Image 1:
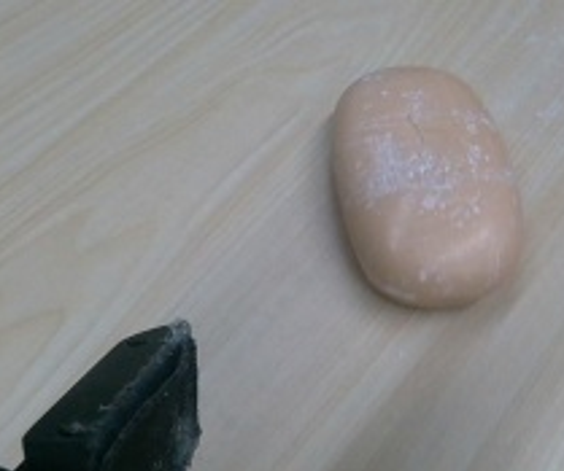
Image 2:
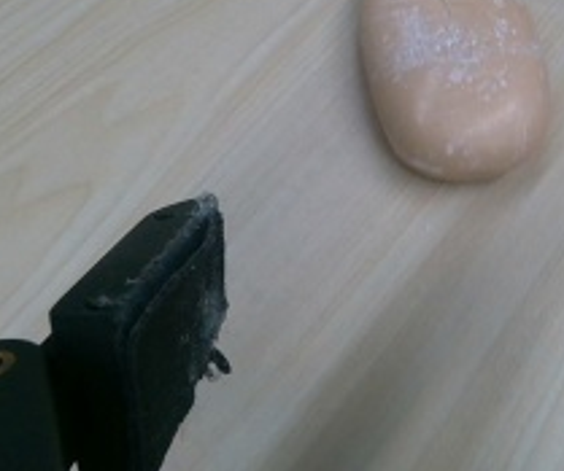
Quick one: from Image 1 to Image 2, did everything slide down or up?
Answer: up
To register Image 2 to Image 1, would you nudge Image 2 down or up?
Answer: down
